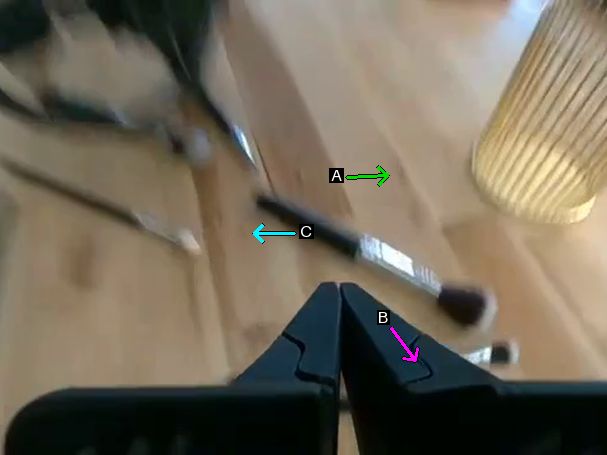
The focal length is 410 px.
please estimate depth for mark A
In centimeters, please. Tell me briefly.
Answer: Somewhere near 26.0cm.
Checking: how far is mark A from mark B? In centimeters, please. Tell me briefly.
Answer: I get 20.6cm.
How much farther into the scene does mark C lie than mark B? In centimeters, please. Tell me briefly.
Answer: 16.7cm more distance.
